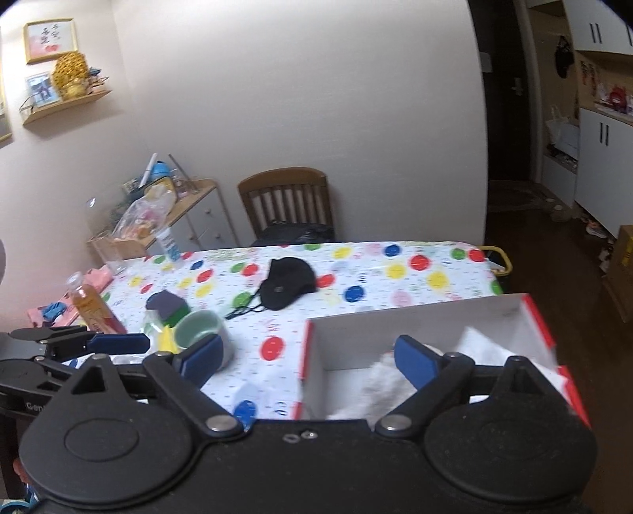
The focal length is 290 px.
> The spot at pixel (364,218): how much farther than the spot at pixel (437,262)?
The spot at pixel (364,218) is 31.6 inches farther back.
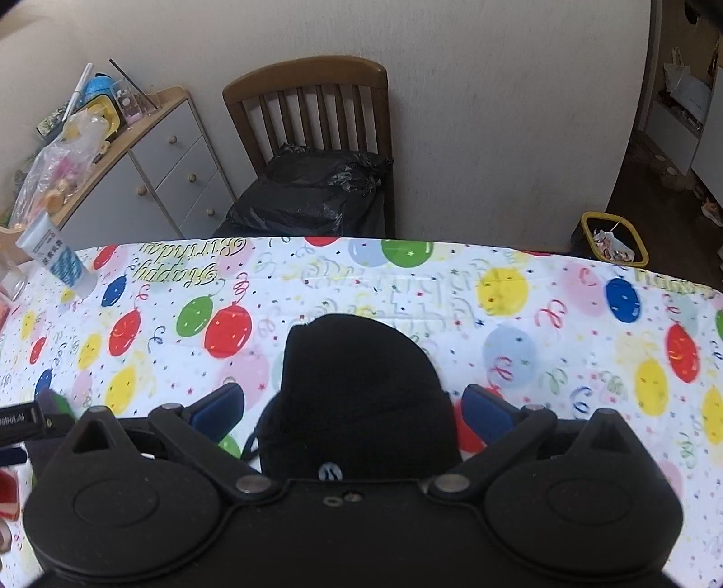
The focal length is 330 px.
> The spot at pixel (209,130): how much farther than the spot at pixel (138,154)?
The spot at pixel (209,130) is 9.4 inches farther back.
